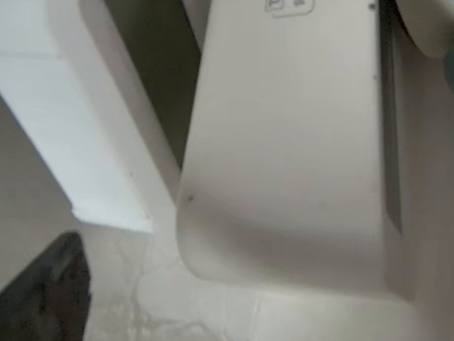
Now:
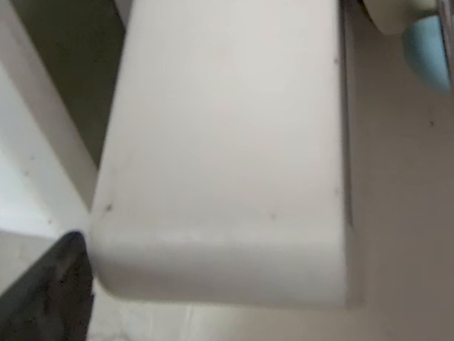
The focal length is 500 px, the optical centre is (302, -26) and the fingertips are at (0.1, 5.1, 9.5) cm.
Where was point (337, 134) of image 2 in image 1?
[377, 140]
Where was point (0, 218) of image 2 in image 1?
[105, 214]
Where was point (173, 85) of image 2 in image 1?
[240, 99]
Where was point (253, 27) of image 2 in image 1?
[305, 49]
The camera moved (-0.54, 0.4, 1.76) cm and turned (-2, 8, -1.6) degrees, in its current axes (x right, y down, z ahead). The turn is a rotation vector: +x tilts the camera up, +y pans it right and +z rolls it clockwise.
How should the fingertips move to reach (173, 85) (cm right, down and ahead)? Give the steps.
In image 1: (240, 99)
Lens distortion: small
With the camera's turn undone = (240, 99) rotated by (2, -8, 1.6) degrees = (165, 81)
Disparity in x = 165 - 173 = -8 px, too small to triangulate
Depth ≈ 10.0 cm
Right of the camera = (x - centre x) * depth / focal length = (173 - 302) * 10.0 / 500 = -2.6 cm
Down from the camera = (y - centre y) * depth / focal length = (85 - (-26)) * 10.0 / 500 = 2.2 cm
Offset = (right, down, depth) - fingertips = (-2.6, 2.2, 10.0) - (0.1, 5.1, 9.5) = (-2.7, -2.9, 0.5) cm
Between the fingers? no
